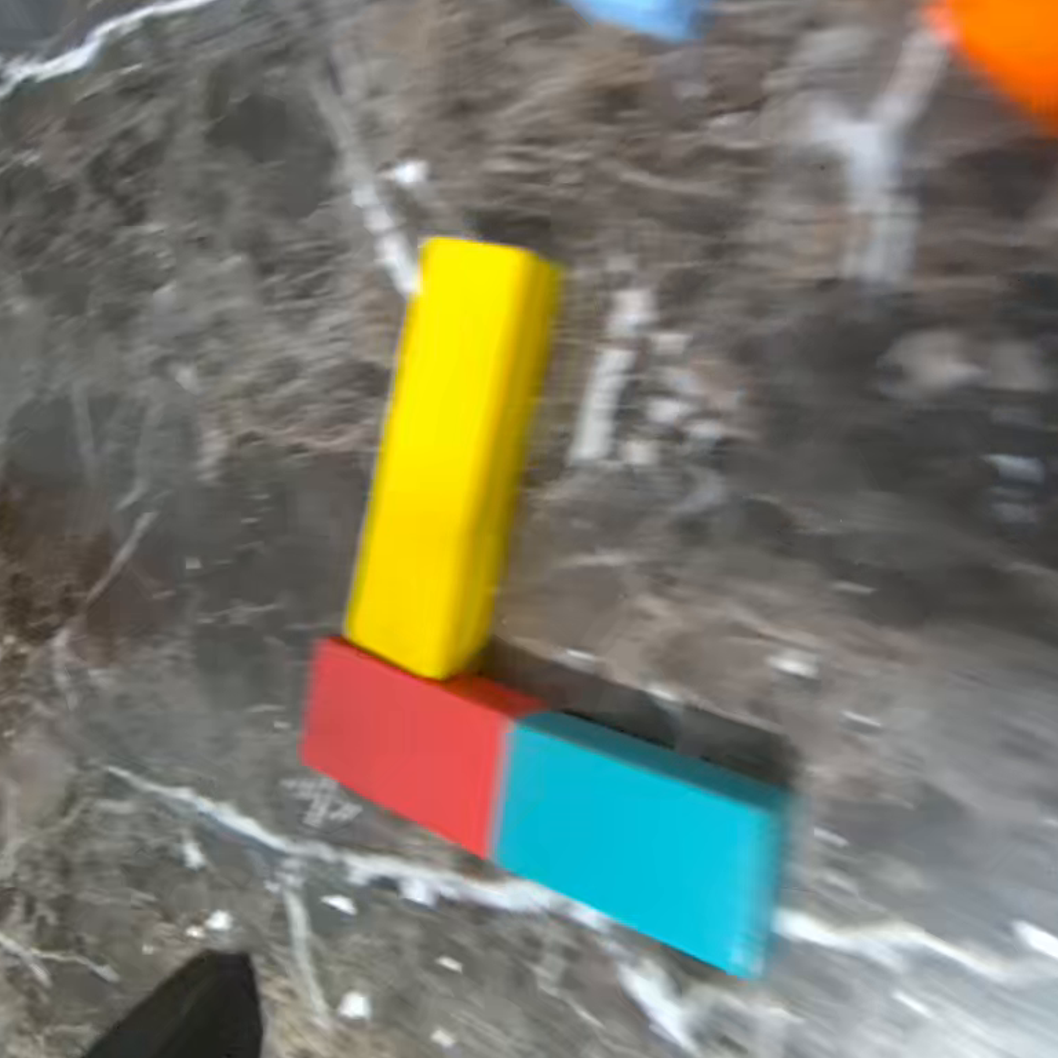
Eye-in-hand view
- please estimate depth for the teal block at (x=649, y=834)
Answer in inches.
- 6.9 in.
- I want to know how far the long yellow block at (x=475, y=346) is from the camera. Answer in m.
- 0.205 m.
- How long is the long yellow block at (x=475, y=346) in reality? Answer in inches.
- 3.6 in.
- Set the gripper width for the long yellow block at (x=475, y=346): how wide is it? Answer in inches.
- 1.3 in.
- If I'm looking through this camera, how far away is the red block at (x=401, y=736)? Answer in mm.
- 209 mm.
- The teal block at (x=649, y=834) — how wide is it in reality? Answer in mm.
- 32 mm.
